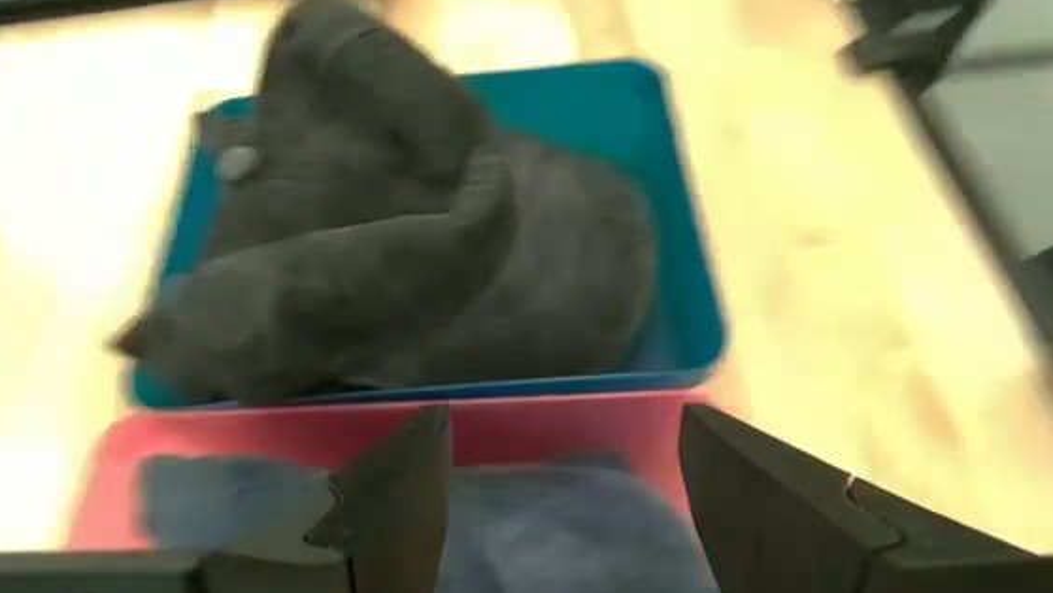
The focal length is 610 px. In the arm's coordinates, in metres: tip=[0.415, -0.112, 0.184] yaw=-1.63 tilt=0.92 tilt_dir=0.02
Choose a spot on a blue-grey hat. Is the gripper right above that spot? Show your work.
Blue-grey hat: at (548, 558)
Going straight down, the gripper lands at: (579, 574)
Error right in the image ≈ -0.011 m
Error up in the image ≈ 0.005 m
Image right, in the arm's axes = (cos(yaw), sin(yaw)) = (cos(-1.63), sin(-1.63)) = (-0.059, -0.998)
Image up, in the arm's axes = (-sin(yaw), cos(yaw)) = (0.998, -0.059)
Move = error right * image right + error up * image up = -0.011 * (-0.059, -0.998) + 0.005 * (0.998, -0.059) = (0.006, 0.011) m
Goal = tip + move = (0.415, -0.112) + (0.006, 0.011) = (0.421, -0.101) m
Distance to move = sqrt(0.006^2 + 0.011^2) = 0.013 m
Lined up (within 0.02 m)? 0.013 < 0.02, so yes
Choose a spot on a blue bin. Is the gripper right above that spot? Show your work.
Blue bin: at (689, 250)
Going straight down, the gripper lands at: (579, 574)
Error right in the image ≈ 0.059 m
Error up in the image ≈ 0.141 m
Image right, in the arm's axes = (cos(yaw), sin(yaw)) = (cos(-1.63), sin(-1.63)) = (-0.059, -0.998)
Image up, in the arm's axes = (-sin(yaw), cos(yaw)) = (0.998, -0.059)
Move = error right * image right + error up * image up = 0.059 * (-0.059, -0.998) + 0.141 * (0.998, -0.059) = (0.137, -0.067) m
Goal = tip + move = (0.415, -0.112) + (0.137, -0.067) = (0.552, -0.179) m
Distance to move = sqrt(0.137^2 + (-0.067)^2) = 0.153 m
Lined up (within 0.02 m)? 0.153 >= 0.02, so no
